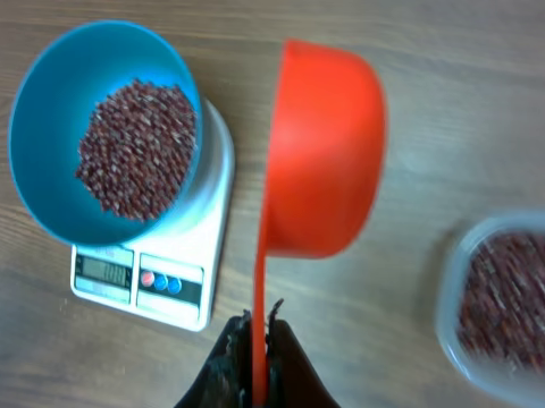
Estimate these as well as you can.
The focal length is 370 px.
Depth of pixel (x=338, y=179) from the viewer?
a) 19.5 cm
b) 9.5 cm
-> b
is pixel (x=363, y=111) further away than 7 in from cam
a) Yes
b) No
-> b
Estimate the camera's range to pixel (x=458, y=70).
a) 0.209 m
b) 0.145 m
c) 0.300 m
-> c
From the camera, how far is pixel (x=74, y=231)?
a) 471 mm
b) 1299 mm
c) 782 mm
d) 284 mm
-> d
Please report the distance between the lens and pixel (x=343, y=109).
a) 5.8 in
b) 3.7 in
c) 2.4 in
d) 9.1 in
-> b
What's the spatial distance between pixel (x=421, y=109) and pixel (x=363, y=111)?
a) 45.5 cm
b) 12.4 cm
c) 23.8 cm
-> c
